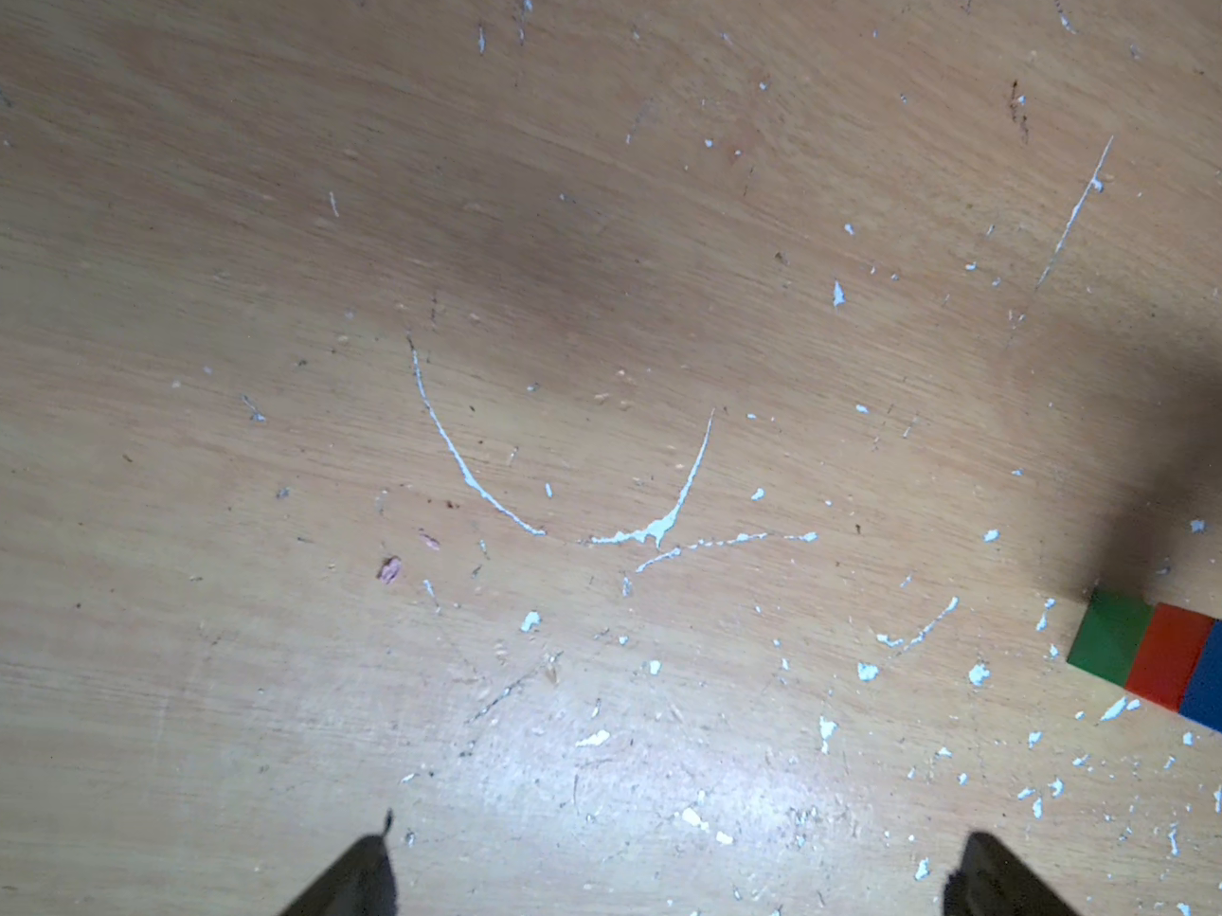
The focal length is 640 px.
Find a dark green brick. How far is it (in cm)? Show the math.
Location: (1116, 621)
Endpoints: (1094, 674), (1125, 595)
Size in pixels = √((1125 − 1094)² + (674 − 595)²) = 85 px
Physical size ≈ 3.2 cm
Distance from the camera = focal length × physical size / size in pixels = 640 × 3.2 / 85 = 24.1 cm
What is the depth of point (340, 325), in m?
0.191
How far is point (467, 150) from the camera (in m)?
0.193
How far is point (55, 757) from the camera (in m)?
0.188
